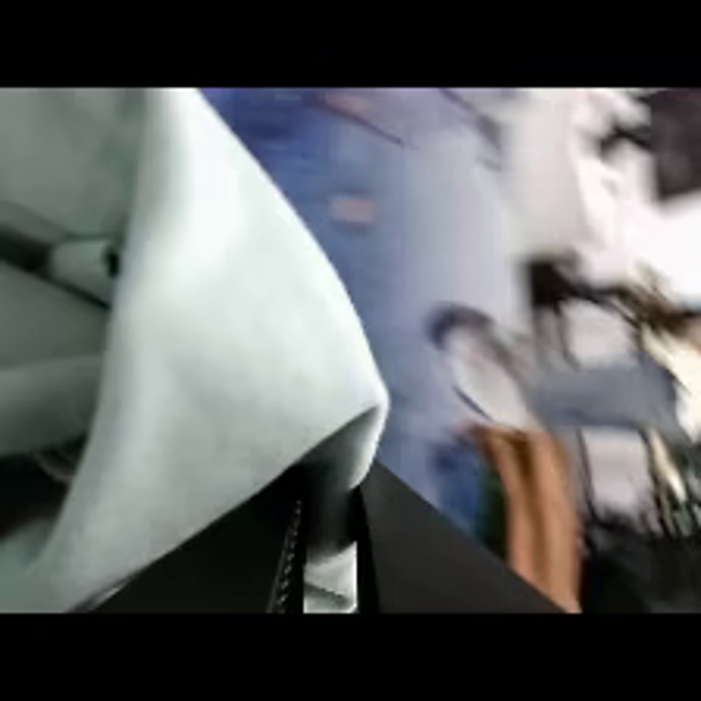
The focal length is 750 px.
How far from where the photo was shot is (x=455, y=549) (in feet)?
0.39

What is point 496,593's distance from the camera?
0.10 meters

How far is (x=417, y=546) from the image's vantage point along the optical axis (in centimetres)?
11.9

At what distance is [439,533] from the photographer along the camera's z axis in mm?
124

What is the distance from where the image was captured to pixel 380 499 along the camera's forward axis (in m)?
0.14

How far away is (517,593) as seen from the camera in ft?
0.35
